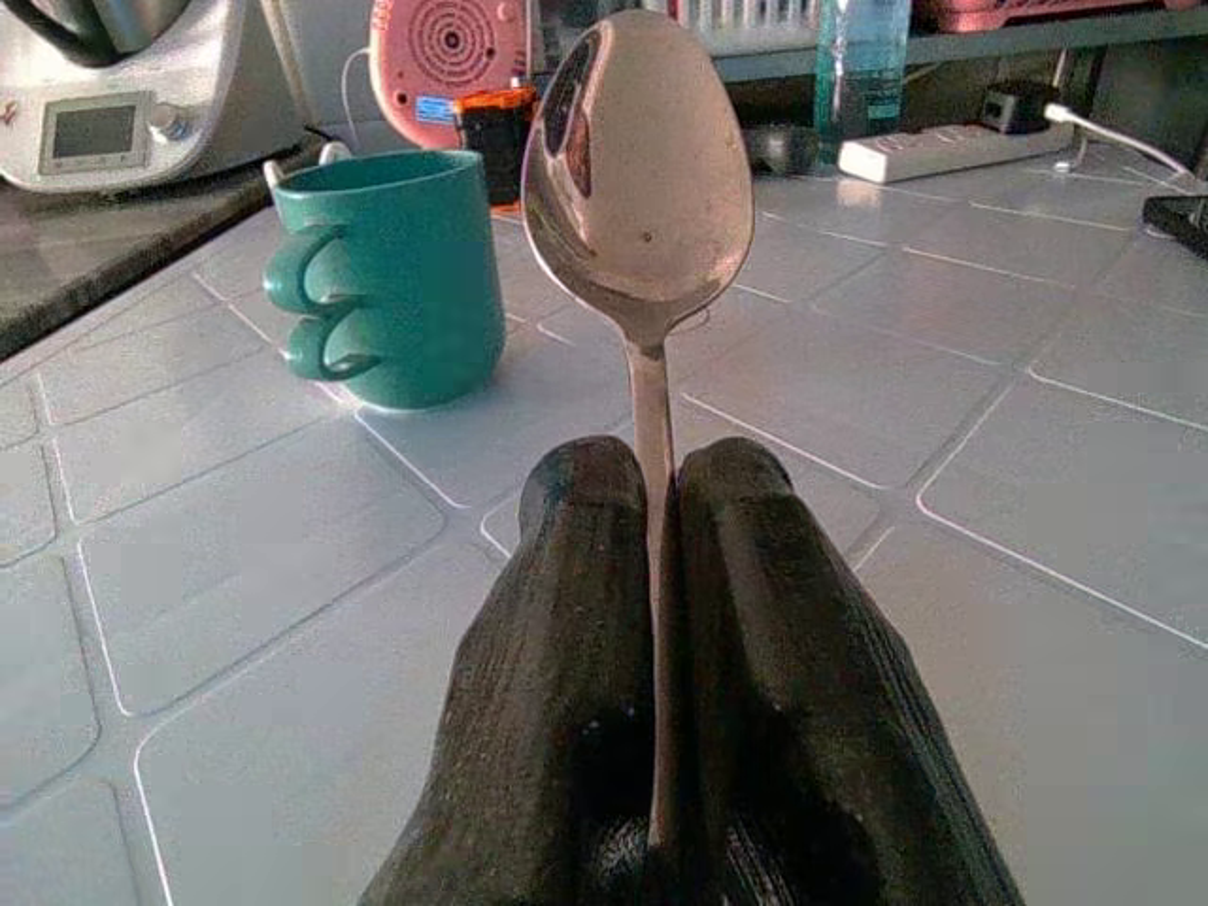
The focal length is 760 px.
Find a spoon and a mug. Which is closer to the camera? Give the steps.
Spoon: pixel (638, 189), depth ≈ 12.6 cm
Mug: pixel (389, 274), depth ≈ 27.4 cm
Depths: 12.6 < 27.4
Closer: spoon
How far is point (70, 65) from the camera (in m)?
0.793
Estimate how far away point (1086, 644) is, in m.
0.178
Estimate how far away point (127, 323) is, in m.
0.449
